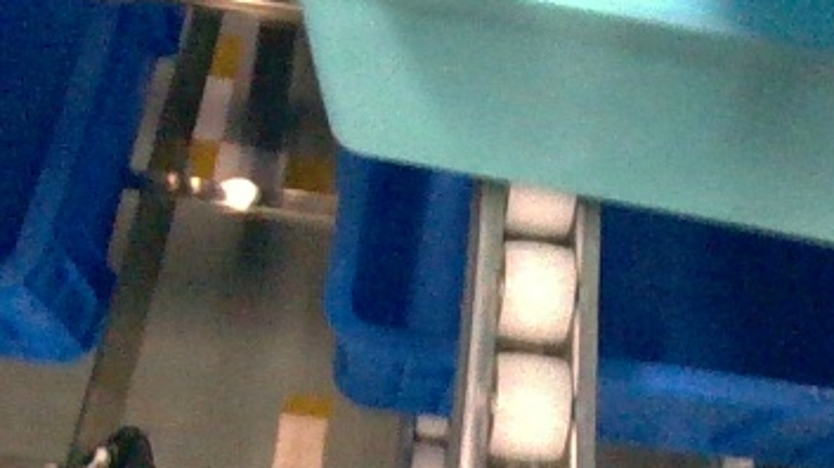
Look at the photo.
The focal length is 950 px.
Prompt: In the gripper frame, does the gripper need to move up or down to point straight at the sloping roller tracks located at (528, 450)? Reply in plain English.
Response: In gripper coordinates, pointing straight at the sloping roller tracks located at (528, 450) requires the gripper to move down.

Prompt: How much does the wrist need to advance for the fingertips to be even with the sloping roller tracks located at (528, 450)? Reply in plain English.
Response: The sloping roller tracks located at (528, 450) lies ahead of the gripper tips, along the gripper axis, by 127 millimeters.

